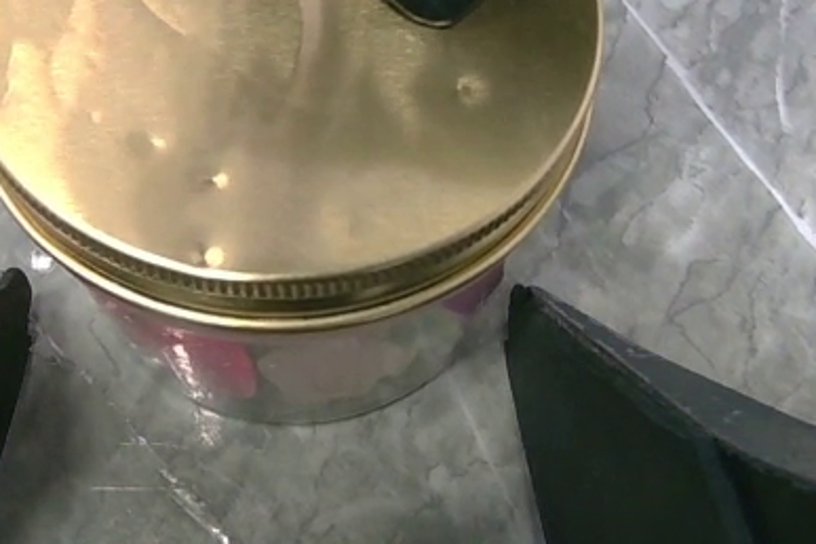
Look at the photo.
tool tip to the gold lid at 243,144 - 6.2 cm
